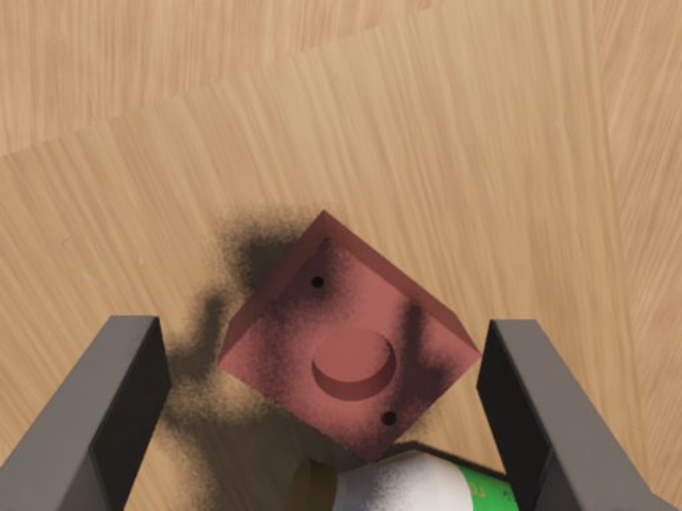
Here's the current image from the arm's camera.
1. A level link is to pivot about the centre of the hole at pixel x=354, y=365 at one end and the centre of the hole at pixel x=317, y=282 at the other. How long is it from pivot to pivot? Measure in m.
0.039
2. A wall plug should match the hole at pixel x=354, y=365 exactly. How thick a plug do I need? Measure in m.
0.034
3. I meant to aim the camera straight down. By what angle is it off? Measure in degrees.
20
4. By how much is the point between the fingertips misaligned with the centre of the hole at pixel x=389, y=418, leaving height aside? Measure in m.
0.086
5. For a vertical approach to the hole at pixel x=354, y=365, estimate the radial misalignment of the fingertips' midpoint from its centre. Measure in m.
0.056
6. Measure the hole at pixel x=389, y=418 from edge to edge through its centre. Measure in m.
0.007
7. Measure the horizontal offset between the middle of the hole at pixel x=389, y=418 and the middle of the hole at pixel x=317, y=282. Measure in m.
0.070
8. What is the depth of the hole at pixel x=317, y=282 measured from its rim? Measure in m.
0.006
